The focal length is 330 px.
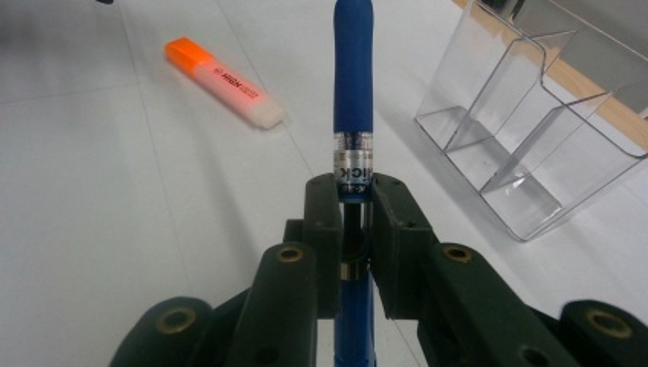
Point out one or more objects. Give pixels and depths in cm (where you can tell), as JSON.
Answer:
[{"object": "highlighter", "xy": [226, 81], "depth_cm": 25.1}, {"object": "clear organizer", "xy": [520, 130]}, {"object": "blue pen", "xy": [352, 75], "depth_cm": 9.5}]

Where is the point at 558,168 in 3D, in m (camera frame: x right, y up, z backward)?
(0.129, 0.008, -0.181)

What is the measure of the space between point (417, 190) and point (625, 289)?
14.1 cm

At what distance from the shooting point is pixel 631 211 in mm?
250

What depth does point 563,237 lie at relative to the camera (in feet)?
0.739

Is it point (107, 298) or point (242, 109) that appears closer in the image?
point (107, 298)

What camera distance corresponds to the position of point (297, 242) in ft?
0.243

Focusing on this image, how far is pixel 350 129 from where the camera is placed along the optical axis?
3.78 inches

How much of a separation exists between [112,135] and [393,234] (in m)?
0.220

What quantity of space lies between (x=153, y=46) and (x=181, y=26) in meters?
0.040

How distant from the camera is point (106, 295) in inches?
6.40

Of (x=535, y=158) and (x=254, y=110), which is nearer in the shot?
(x=535, y=158)

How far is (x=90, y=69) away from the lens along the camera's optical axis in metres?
0.257

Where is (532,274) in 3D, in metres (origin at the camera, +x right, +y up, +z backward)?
(0.130, -0.057, -0.205)

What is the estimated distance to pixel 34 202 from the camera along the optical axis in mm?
186

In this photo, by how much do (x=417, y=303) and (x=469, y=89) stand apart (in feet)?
0.609

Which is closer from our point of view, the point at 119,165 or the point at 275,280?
the point at 275,280

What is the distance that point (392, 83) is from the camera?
30.4cm
